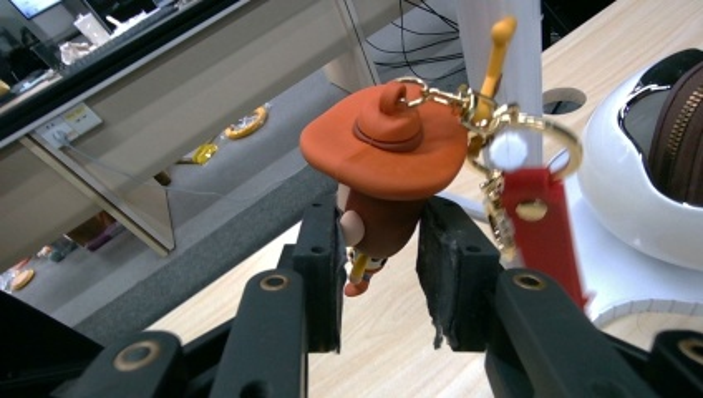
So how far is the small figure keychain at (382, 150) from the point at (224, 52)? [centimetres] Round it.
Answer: roughly 154 cm
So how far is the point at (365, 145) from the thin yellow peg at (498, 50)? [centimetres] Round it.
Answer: roughly 4 cm
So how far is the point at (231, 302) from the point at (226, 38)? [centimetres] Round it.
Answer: roughly 132 cm
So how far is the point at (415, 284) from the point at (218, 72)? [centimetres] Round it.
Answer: roughly 141 cm
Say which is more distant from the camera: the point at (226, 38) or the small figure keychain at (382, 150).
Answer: The point at (226, 38), by depth.
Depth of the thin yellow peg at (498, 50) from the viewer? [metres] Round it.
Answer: 0.09 m, roughly.
